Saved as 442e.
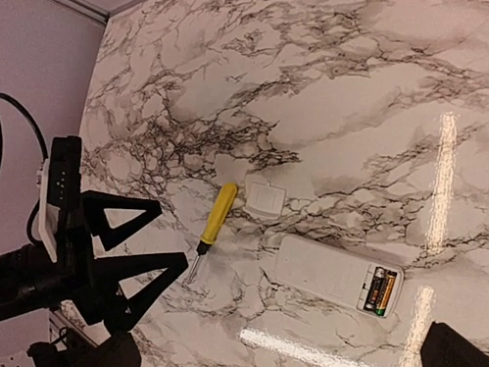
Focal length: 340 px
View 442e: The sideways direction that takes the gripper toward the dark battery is right.
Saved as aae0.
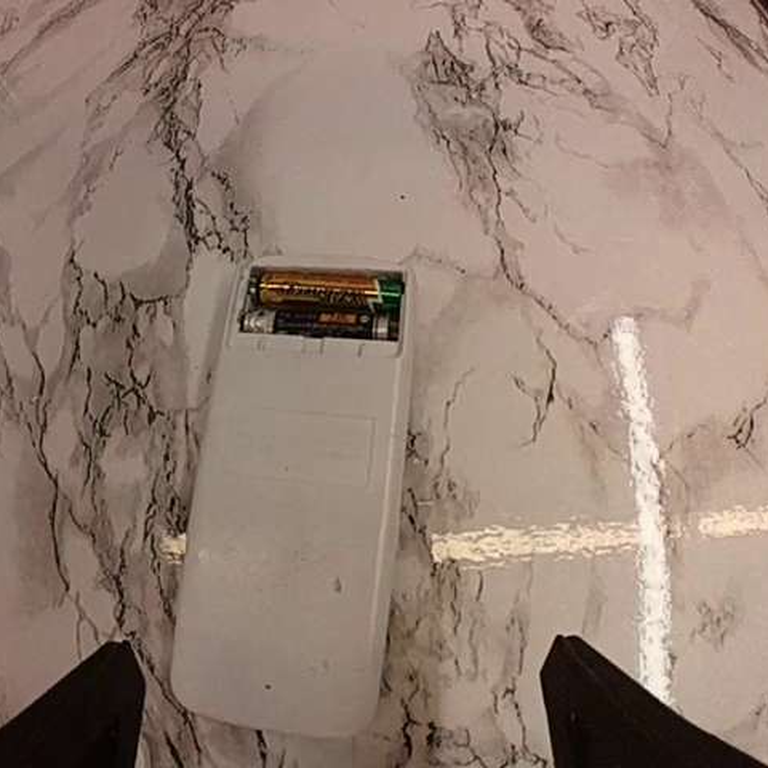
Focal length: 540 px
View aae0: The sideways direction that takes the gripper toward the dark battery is left.
